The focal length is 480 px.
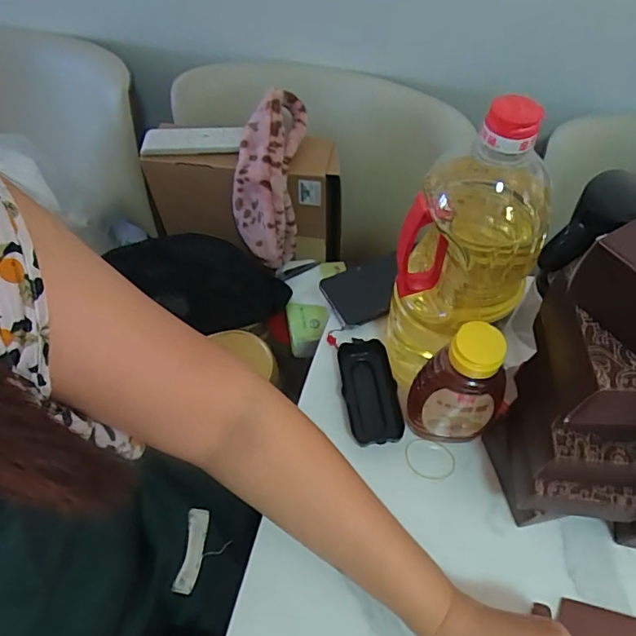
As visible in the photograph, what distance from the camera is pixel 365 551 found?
361mm

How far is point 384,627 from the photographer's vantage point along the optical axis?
39.4cm

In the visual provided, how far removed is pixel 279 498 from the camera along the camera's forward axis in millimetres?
369

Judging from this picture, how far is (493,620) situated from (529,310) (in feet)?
0.857

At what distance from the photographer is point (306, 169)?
63.6 centimetres

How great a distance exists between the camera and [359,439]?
1.534 ft

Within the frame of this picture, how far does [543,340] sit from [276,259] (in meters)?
0.403

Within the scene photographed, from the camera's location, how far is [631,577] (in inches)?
16.12

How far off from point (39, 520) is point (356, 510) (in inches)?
8.47

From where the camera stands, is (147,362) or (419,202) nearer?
(147,362)

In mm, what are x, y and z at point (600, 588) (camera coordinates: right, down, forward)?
(236, 226, 405)

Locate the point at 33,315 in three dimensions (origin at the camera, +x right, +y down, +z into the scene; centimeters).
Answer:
(-14.7, -0.1, 25.0)

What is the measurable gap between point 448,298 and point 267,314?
31.4cm

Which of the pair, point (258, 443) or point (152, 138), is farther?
point (152, 138)

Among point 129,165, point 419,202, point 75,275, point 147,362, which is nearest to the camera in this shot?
point 75,275

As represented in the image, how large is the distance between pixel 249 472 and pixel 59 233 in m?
0.210

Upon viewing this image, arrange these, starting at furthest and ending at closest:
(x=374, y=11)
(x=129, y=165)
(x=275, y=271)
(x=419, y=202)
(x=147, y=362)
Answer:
(x=129, y=165), (x=275, y=271), (x=374, y=11), (x=419, y=202), (x=147, y=362)

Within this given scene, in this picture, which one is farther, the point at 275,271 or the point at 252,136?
the point at 275,271

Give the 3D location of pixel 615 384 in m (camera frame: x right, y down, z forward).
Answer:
(0.162, 0.036, 0.264)

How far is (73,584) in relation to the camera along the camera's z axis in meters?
0.328

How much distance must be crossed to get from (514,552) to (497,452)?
0.084m

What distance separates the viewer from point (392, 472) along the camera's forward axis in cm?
46.8

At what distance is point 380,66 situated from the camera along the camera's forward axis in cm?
70.4
